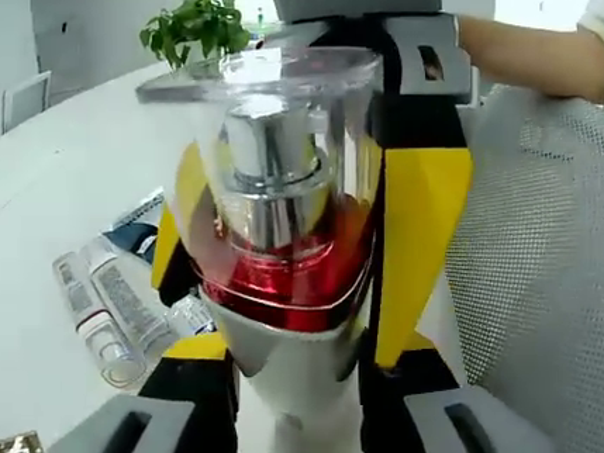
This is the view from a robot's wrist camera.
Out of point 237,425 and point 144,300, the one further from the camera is point 144,300.
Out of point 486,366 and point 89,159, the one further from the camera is point 89,159.
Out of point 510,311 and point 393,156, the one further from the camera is point 510,311.
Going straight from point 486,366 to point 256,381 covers 0.16 metres.
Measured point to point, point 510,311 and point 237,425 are 0.19 metres apart.
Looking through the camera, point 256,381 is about 0.09 metres away.
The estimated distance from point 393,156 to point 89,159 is 0.49 metres.
